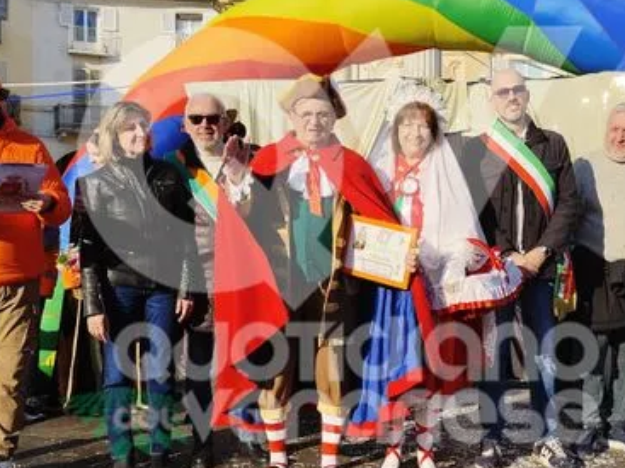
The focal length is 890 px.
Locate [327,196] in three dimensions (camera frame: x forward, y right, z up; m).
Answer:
(3.99, 0.07, 0.17)

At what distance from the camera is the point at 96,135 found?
179 inches

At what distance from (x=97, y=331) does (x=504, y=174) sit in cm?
208

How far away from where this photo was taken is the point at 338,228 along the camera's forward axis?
13.0ft

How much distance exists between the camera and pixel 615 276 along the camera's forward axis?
448cm

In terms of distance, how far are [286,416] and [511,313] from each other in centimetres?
148

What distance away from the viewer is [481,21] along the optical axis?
20.5 ft

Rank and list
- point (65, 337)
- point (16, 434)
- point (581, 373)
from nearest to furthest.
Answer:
point (16, 434) → point (581, 373) → point (65, 337)

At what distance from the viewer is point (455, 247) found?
4.19 meters

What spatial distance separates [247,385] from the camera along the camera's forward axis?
4.08m

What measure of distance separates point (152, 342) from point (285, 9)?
305 cm

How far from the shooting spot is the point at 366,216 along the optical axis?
3996 millimetres

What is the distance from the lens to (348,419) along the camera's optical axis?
421 cm

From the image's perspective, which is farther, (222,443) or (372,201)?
(222,443)

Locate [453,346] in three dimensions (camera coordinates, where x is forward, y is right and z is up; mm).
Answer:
(4281, 682, -542)

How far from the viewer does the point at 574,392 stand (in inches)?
186

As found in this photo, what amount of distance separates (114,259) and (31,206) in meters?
0.47

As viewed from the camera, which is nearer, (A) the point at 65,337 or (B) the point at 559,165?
(B) the point at 559,165

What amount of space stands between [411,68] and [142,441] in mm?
7593

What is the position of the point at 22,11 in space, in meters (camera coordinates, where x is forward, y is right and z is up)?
(34.08, -10.95, 8.44)

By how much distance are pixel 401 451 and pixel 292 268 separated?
42.9 inches

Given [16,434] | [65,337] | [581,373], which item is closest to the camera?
[16,434]

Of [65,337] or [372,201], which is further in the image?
[65,337]
